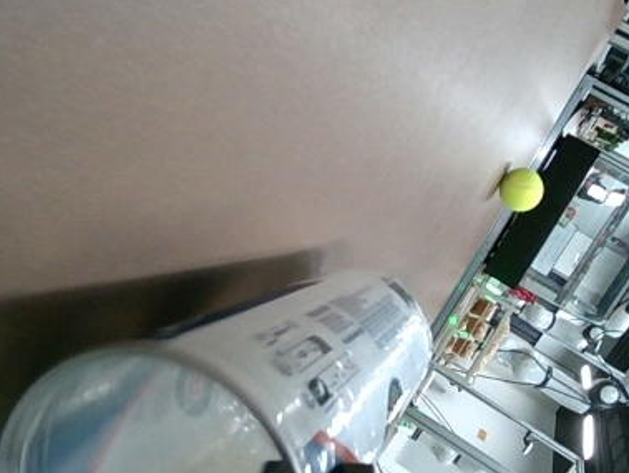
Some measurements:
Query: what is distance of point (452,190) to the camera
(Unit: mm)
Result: Point (452,190) sits about 582 mm away.
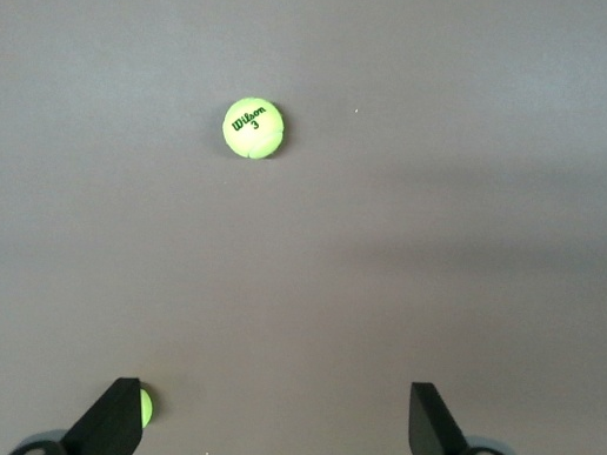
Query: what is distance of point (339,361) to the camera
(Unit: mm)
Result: Point (339,361) sits about 628 mm away.
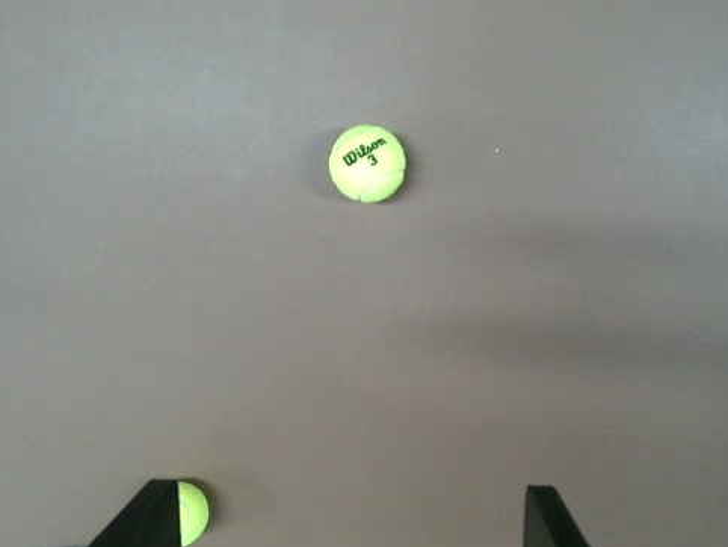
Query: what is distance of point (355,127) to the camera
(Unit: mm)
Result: Point (355,127) sits about 564 mm away.
